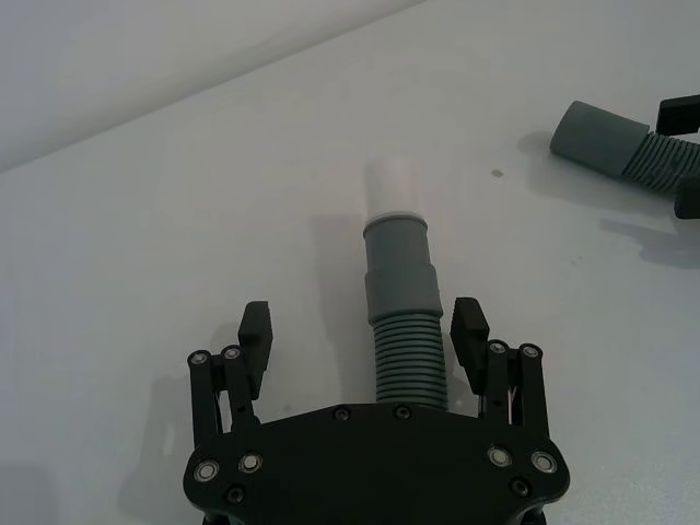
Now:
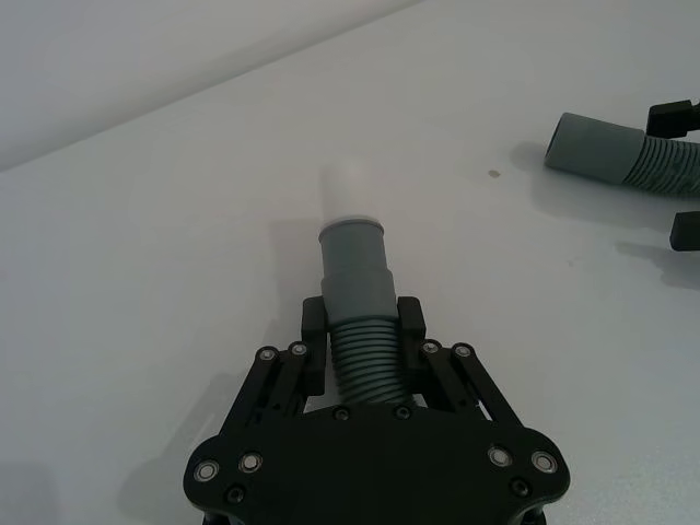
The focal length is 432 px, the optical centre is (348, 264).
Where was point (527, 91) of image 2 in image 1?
[531, 82]
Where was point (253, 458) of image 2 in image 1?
on the gripper
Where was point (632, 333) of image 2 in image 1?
[636, 329]
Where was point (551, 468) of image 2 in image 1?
on the gripper
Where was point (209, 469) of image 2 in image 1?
on the gripper
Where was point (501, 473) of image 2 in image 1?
on the gripper
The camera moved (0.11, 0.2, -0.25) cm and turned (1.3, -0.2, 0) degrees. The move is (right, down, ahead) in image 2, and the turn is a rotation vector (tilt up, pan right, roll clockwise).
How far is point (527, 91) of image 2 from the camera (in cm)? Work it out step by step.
Same point in image 1: (531, 82)
Lens distortion: small
Without the rotation = (531, 82) rotated by (-1.3, 0.2, 0) degrees = (531, 93)
Disparity in x = 531 − 527 = 4 px, too small to triangulate
Estimated depth ≈ 26.6 cm
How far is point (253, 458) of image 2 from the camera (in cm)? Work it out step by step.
Same point in image 1: it moves with the camera, so can't triangulate
Estimated depth ≈ 9.1 cm
